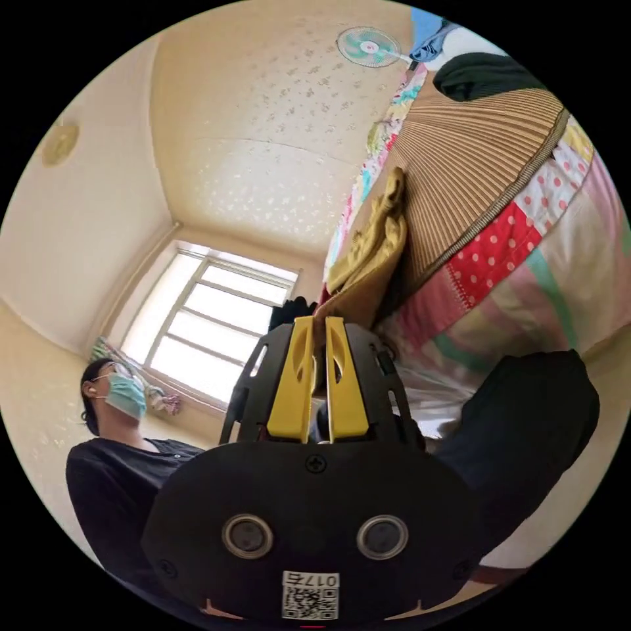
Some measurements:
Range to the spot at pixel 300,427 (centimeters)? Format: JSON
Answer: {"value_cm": 6.1}
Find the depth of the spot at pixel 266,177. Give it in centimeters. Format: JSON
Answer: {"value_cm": 156.7}
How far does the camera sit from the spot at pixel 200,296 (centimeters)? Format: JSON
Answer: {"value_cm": 228.2}
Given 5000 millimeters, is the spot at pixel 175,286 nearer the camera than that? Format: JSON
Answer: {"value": true}
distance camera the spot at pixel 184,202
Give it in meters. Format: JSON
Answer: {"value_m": 1.950}
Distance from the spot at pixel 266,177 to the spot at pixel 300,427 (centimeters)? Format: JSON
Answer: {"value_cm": 224.1}
